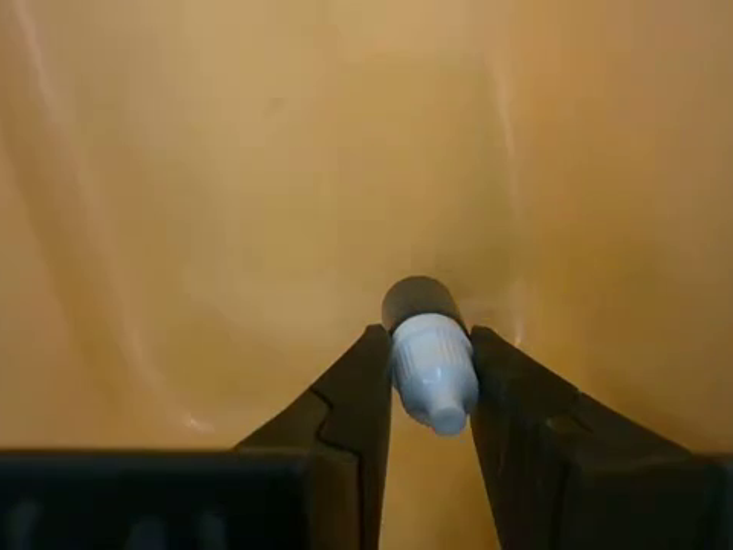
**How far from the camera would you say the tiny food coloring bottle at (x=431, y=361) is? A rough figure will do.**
Around 9 cm

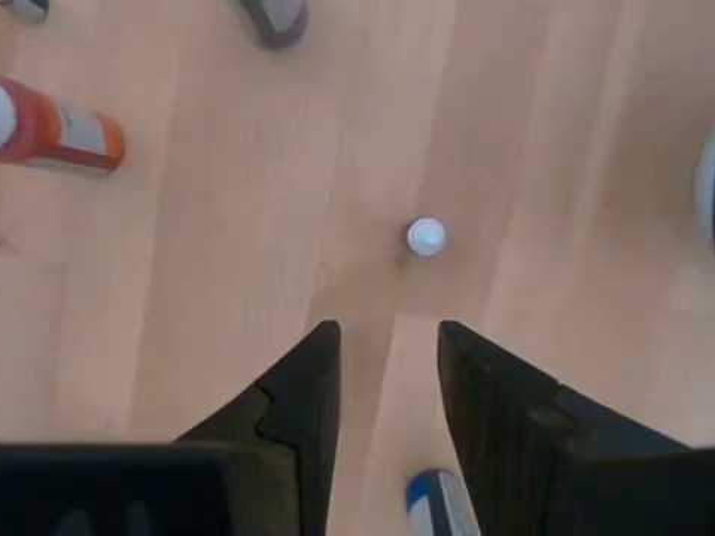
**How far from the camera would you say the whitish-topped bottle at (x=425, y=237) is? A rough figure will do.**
Around 23 cm

